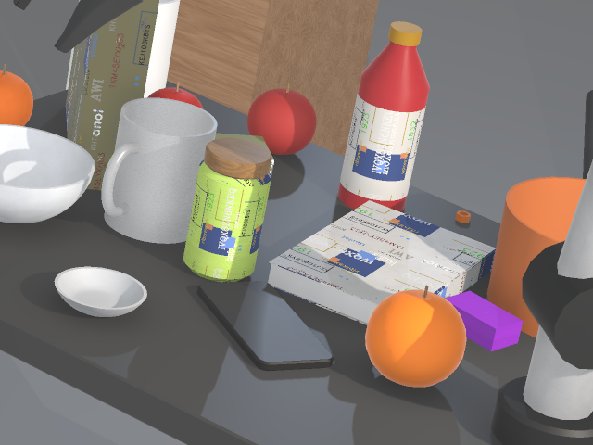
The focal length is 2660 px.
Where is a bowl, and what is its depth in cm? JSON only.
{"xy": [100, 291], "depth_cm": 226.9}
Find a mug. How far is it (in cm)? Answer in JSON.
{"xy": [156, 169], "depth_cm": 235.8}
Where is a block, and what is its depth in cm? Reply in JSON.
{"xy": [486, 322], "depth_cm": 230.7}
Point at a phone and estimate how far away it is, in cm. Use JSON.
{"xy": [264, 325], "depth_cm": 225.5}
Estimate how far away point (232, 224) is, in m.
2.309
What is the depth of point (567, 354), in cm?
209.2
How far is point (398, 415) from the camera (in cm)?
216.6
